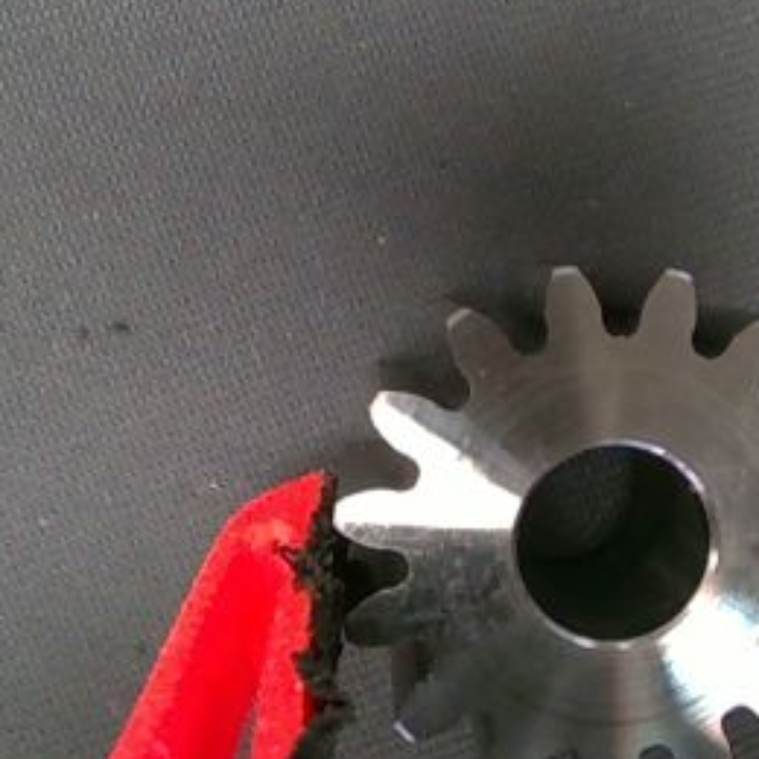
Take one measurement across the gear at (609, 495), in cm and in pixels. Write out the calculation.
Actual size ≈ 3.4 cm
Endpoints: (567, 751), (640, 316)
Size in the image = √((640 − 567)² + (751 − 316)²) = 441 px
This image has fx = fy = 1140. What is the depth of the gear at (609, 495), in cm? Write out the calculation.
Distance = focal length × actual size ÷ size in the image = 1140 × 3.4 ÷ 441 = 8.8 cm
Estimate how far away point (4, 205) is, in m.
0.101
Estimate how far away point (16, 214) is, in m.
0.101
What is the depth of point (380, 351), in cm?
10.3
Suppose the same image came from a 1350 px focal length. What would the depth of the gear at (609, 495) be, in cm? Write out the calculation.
Distance = focal length × actual size ÷ size in the image = 1350 × 3.4 ÷ 441 = 10.4 cm
